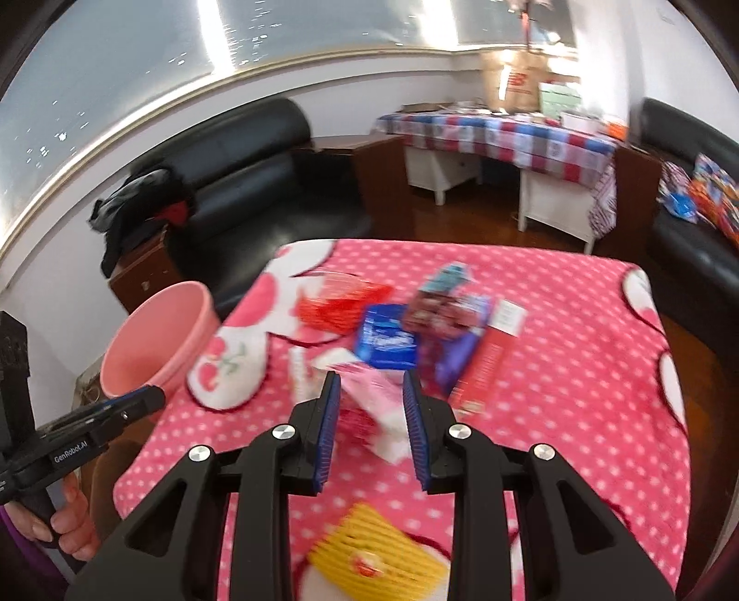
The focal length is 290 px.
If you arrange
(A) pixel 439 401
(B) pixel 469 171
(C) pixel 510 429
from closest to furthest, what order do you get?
1. (A) pixel 439 401
2. (C) pixel 510 429
3. (B) pixel 469 171

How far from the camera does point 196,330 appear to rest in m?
0.29

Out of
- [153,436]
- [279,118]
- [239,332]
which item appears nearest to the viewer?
[153,436]

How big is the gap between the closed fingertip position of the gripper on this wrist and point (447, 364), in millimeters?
93

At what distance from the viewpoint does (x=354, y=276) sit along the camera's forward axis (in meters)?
0.33

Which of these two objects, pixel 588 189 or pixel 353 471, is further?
pixel 588 189

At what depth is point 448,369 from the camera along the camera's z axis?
0.658ft

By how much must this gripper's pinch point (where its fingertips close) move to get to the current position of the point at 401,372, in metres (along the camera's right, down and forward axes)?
(0.022, 0.015, 0.086)

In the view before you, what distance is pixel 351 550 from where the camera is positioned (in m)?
0.13

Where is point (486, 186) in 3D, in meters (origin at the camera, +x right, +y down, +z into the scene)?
(0.758, -0.777, 1.649)

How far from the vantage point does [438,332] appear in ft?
0.67

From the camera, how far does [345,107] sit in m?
1.30

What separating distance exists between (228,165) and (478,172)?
4.827 ft

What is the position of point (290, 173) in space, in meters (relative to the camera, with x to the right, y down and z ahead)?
(-0.321, -0.527, 1.022)

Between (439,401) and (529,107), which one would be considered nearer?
(439,401)

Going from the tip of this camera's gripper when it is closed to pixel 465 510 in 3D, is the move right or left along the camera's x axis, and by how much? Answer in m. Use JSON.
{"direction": "right", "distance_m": 0.020}

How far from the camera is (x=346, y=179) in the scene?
31.05 inches

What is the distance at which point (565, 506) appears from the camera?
4.6 centimetres

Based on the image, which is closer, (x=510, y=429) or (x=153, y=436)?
(x=510, y=429)

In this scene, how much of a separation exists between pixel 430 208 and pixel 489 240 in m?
0.45

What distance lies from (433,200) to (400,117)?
0.54 metres

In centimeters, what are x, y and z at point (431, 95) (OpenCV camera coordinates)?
(42.0, -144.8, 154.3)

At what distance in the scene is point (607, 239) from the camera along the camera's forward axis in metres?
0.77

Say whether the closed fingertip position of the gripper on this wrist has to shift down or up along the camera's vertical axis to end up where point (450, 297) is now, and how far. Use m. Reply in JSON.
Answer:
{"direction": "up", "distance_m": 0.042}

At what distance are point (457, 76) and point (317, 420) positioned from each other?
2388 millimetres

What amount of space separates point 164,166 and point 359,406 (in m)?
0.85

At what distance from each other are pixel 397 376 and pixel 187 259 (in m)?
0.90
